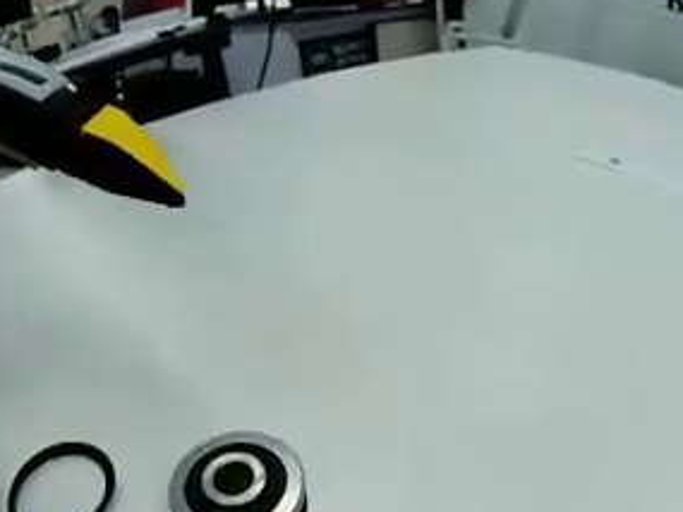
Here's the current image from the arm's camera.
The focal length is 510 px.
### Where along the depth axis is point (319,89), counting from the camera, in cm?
68.2 centimeters

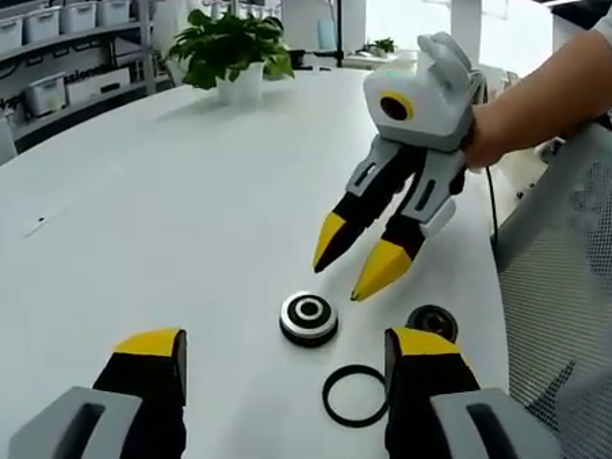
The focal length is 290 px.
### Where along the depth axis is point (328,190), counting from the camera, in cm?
37.9 centimeters

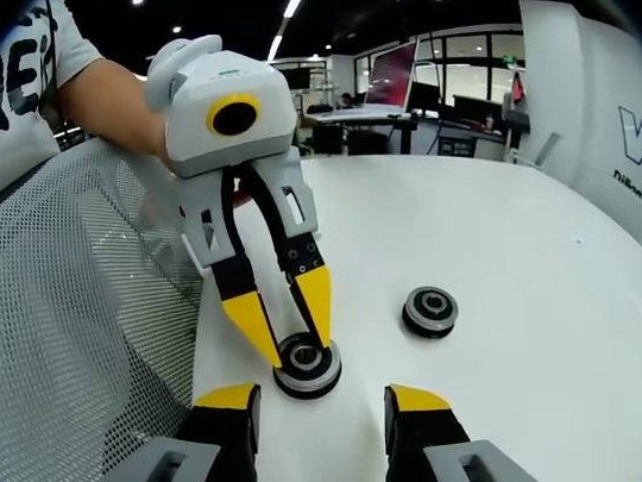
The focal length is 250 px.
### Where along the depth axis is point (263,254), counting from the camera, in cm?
26.5 centimeters

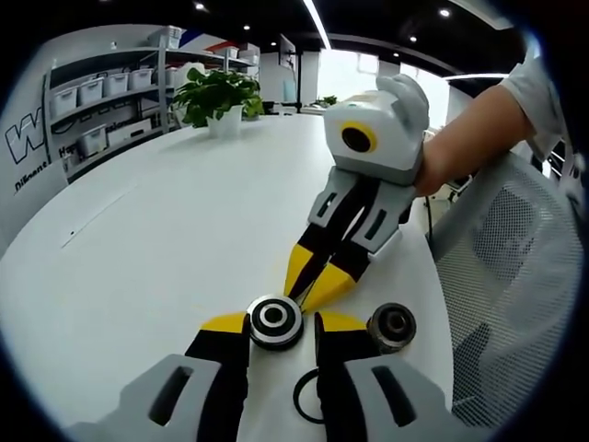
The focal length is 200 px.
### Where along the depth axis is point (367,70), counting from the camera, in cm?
374.8 centimeters

